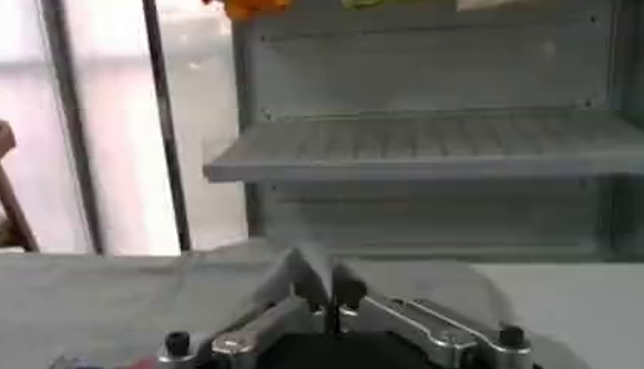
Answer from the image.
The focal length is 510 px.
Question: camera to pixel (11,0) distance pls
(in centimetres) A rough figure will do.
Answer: 164

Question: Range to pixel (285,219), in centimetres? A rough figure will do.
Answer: 140

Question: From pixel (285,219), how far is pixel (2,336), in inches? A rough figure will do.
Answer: 41

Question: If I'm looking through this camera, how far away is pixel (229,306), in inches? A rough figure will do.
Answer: 15

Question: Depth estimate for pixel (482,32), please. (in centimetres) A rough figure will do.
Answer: 121

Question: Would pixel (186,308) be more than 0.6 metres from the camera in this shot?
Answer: No

